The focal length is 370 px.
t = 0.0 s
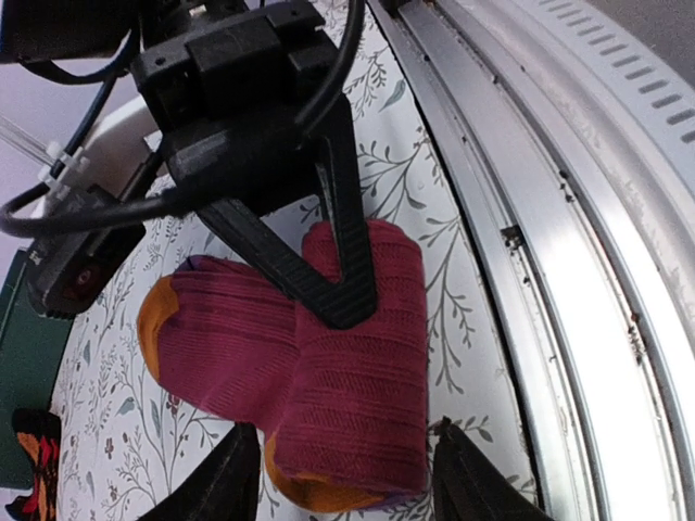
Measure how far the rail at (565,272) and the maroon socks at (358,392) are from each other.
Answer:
Roughly 8 cm.
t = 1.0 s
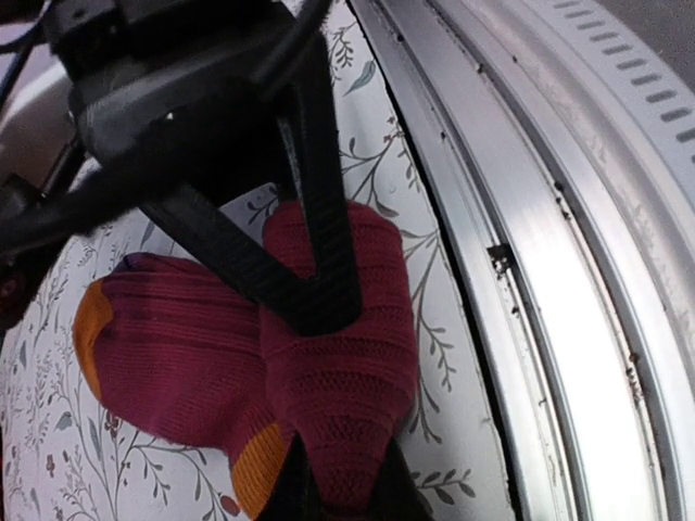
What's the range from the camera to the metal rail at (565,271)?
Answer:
Roughly 10 cm from the viewpoint.
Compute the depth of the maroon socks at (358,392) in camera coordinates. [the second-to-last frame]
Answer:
Depth: 10 cm.
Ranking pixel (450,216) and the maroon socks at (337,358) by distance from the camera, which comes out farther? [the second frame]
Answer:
I'd go with pixel (450,216).
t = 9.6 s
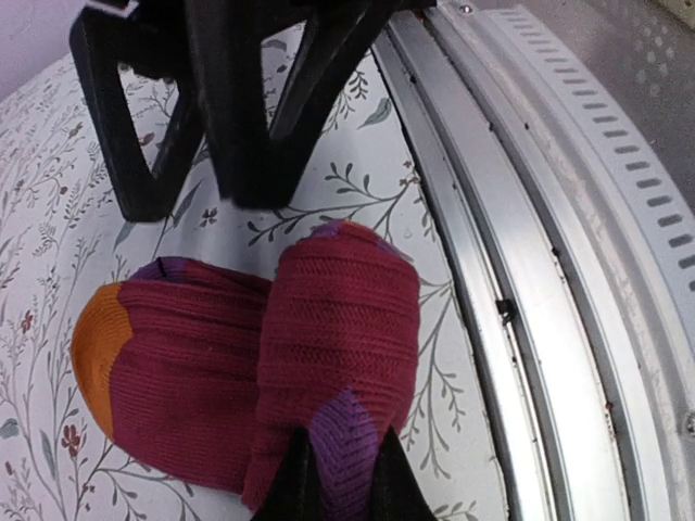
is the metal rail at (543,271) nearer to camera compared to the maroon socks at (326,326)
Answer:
no
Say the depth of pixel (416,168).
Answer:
16 cm from the camera.
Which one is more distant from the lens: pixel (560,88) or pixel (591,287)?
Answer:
Pixel (560,88) is deeper.
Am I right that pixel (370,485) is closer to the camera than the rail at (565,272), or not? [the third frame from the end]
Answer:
yes
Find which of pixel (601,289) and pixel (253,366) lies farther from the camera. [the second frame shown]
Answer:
Pixel (253,366) is farther.
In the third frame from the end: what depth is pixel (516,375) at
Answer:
Pixel (516,375) sits about 11 cm away.
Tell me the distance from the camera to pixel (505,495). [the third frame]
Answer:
That's 10 cm.
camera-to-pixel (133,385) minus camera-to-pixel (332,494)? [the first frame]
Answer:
Pixel (133,385) sits 12 cm further back.
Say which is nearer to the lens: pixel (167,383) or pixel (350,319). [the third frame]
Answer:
The closer one is pixel (350,319).
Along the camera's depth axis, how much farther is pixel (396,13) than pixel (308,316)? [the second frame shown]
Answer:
Around 10 cm, I think.
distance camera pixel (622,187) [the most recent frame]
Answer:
Its depth is about 14 cm.
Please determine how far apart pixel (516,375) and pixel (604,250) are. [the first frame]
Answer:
Roughly 5 cm in a straight line.
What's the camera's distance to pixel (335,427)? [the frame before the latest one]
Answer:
The camera is 8 cm from pixel (335,427).
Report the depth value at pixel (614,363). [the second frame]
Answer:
Close to 9 cm.
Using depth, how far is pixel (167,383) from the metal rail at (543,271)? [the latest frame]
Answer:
Roughly 15 cm in a straight line.
